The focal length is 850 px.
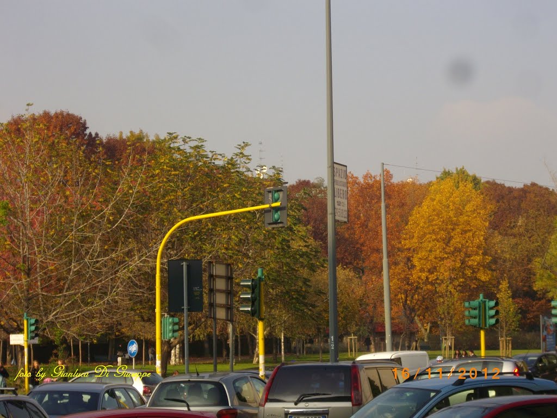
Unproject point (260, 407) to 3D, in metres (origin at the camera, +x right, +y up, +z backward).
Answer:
(-0.25, -2.83, -12.08)

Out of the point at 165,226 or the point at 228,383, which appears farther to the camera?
the point at 165,226

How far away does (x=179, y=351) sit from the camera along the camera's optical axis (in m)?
60.5

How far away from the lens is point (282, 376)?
1220cm

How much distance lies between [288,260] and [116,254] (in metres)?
10.9

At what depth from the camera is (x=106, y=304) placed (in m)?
34.7

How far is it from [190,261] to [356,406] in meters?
10.7

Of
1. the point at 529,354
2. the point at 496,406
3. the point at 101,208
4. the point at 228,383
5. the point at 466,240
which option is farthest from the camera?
the point at 466,240

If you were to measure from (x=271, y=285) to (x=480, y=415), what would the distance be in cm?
3445

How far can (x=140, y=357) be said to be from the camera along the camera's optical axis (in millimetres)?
76312

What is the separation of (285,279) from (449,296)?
22405 millimetres

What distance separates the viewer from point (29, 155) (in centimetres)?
3497

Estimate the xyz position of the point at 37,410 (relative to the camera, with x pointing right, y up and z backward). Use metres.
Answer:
(-2.76, -2.31, -9.71)

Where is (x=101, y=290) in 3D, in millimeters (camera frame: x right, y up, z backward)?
(-7274, -3351, -34938)

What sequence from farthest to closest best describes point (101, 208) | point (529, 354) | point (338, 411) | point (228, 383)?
point (101, 208)
point (529, 354)
point (228, 383)
point (338, 411)

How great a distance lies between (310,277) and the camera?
62.1 m

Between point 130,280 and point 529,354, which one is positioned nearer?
point 529,354

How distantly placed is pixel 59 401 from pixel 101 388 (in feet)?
2.32

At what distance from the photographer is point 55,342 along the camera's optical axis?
34500 millimetres

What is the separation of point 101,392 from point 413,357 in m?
11.8

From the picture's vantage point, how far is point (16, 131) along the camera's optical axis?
201 ft

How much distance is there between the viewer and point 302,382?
12.1 meters

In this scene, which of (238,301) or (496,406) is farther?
(238,301)
